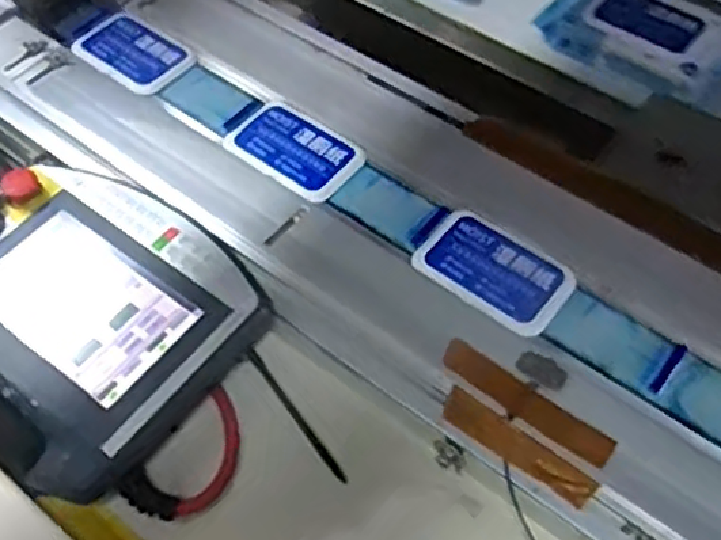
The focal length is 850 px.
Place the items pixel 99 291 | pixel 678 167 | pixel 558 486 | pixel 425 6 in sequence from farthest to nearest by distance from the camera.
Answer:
pixel 425 6, pixel 678 167, pixel 99 291, pixel 558 486

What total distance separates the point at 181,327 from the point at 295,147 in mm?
197

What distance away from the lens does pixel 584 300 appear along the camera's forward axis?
0.621 meters

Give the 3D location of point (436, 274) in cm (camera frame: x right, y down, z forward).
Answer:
(5.7, 0.3, 63.3)

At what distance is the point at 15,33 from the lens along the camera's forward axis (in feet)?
2.588

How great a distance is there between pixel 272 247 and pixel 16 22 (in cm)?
36.7

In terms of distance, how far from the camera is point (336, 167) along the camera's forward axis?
69.0cm

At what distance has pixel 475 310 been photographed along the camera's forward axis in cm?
60.7

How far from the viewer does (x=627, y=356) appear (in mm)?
593

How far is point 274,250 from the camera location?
648mm

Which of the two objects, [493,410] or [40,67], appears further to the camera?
[40,67]

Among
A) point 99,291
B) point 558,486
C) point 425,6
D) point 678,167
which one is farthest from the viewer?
point 425,6

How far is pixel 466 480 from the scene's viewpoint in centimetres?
57.0

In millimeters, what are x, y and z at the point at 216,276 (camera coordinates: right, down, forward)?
(-101, 4, 592)

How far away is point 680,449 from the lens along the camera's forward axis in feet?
1.809

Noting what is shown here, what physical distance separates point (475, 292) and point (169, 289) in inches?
8.74

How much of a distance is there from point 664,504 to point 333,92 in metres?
0.421

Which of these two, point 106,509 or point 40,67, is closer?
point 106,509

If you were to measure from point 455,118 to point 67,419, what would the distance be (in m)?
0.401

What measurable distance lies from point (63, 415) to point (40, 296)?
100mm

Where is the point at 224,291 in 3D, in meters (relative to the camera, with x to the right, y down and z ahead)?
(-0.094, 0.014, 0.586)

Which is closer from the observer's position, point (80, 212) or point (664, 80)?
point (80, 212)

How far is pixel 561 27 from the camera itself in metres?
0.811
